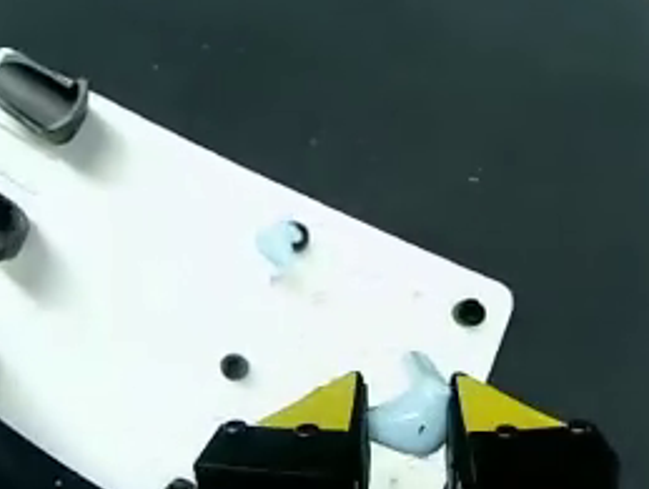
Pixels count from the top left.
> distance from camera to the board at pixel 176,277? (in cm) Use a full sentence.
The board at pixel 176,277 is at a depth of 22.1 cm.
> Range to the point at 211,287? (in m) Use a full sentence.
The point at 211,287 appears at a camera distance of 0.221 m.
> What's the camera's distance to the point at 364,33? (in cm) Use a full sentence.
From where the picture was taken, the point at 364,33 is about 26.2 cm away.
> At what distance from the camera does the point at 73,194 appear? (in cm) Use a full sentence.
Seen from the camera, the point at 73,194 lies at a depth of 22.6 cm.
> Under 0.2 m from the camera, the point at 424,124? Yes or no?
No.
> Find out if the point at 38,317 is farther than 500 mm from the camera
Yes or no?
No.
